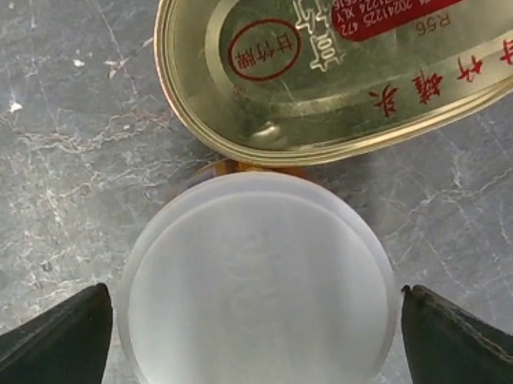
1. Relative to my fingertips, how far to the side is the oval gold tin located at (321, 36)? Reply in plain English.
1.8 cm right to line up with the oval gold tin.
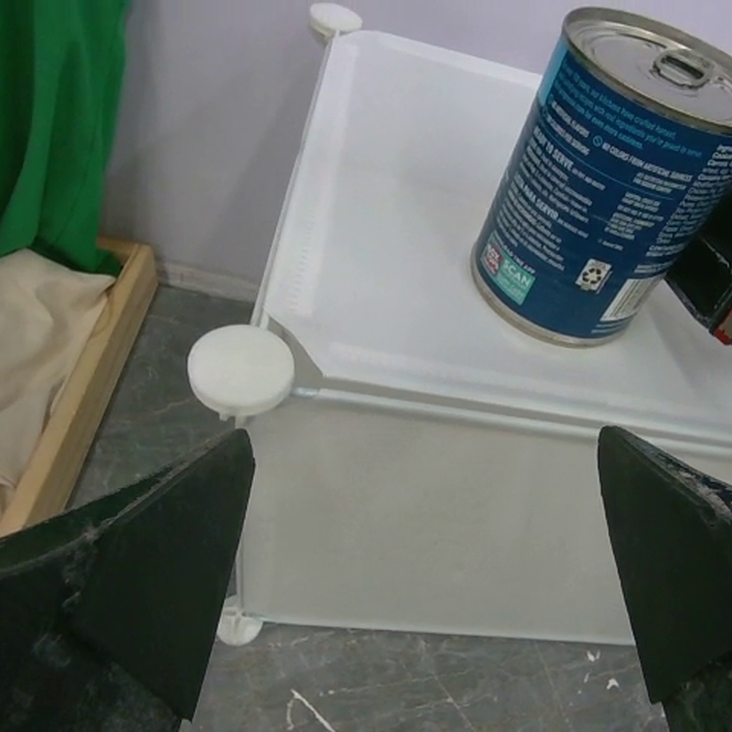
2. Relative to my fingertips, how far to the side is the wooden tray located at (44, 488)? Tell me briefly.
27.5 cm left to line up with the wooden tray.
